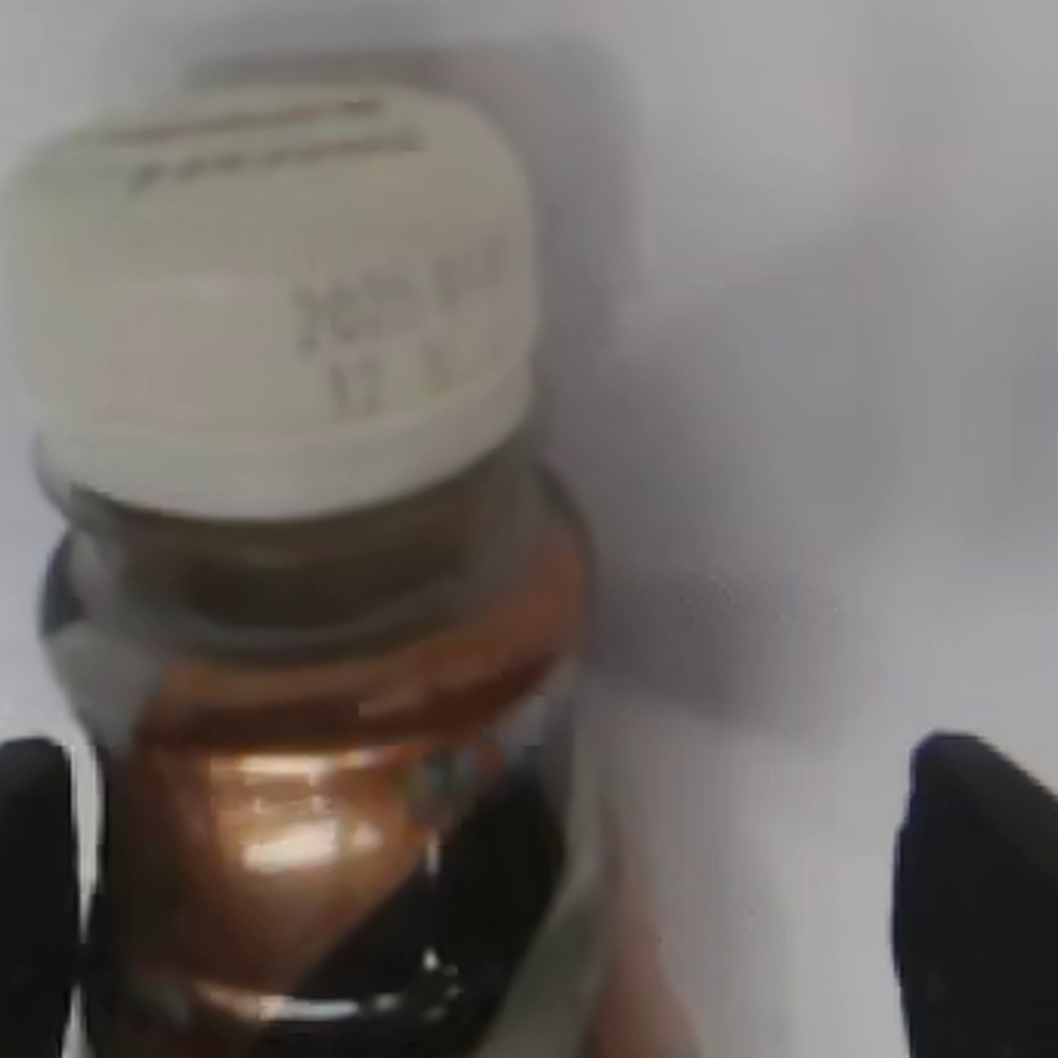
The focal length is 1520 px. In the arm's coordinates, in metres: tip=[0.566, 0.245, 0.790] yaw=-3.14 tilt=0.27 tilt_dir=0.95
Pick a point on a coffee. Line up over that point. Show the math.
Coffee: at (320, 781)
Spot straight below the gripper: (490, 851)
Offset right in the image ≈ -0.009 m
Offset up in the image ≈ 0.022 m
Image right, in the arm's axes = (cos(yaw), sin(yaw)) = (cos(-3.14), sin(-3.14)) = (-1.000, -0.002)
Image up, in the arm's axes = (-sin(yaw), cos(yaw)) = (0.002, -1.000)
Move = offset right × image right + offset up × image up = -0.009 × (-1.000, -0.002) + 0.022 × (0.002, -1.000) = (0.009, -0.022) m
Target = tip + move = (0.566, 0.245) + (0.009, -0.022) = (0.575, 0.223) m
Length of the move = √(0.009² + (-0.022)²) = 0.024 m
Lined up before moving (within 0.02 m)? 0.024 ≥ 0.02, so no
